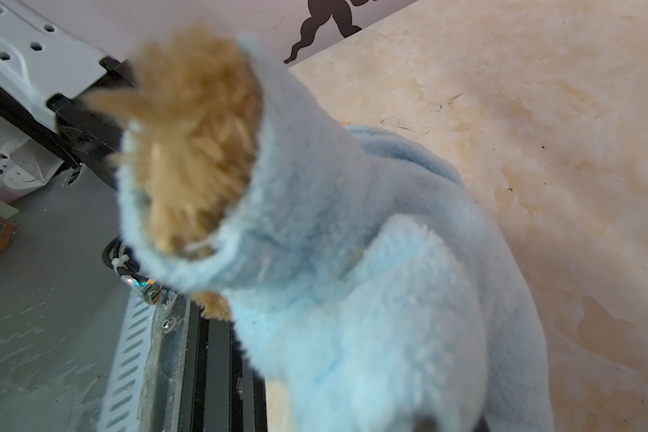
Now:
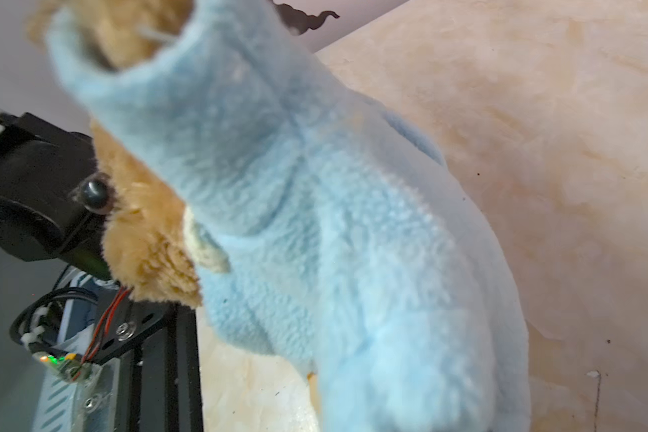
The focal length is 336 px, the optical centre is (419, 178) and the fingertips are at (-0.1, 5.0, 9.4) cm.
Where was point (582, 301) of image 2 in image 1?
out of view
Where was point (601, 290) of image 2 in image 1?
out of view
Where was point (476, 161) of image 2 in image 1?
[541, 134]
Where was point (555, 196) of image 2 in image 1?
[629, 174]
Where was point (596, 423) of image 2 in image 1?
out of view
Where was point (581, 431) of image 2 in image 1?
out of view
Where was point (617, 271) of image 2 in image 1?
out of view
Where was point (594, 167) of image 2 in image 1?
out of view
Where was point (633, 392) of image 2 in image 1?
out of view
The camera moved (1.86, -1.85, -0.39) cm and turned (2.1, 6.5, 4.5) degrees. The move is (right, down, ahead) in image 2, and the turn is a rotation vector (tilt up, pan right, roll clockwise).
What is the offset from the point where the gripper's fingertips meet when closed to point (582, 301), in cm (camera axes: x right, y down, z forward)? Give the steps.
Same point in image 1: out of view, so can't triangulate
Estimated depth ~ 22.5 cm
Right of the camera ~ 11.0 cm
Down from the camera ~ 7.7 cm
Offset = (right, down, depth) - fingertips = (11.0, 7.7, 22.5) - (-0.1, 5.0, 9.4) = (11.1, 2.7, 13.1) cm
Between the fingers? no
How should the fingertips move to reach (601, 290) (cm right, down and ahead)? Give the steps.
Same point in image 1: out of view, so can't triangulate
Estimated depth ~ 22.7 cm
Right of the camera ~ 12.3 cm
Down from the camera ~ 7.1 cm
Offset = (right, down, depth) - fingertips = (12.3, 7.1, 22.7) - (-0.1, 5.0, 9.4) = (12.4, 2.1, 13.3) cm
Between the fingers? no
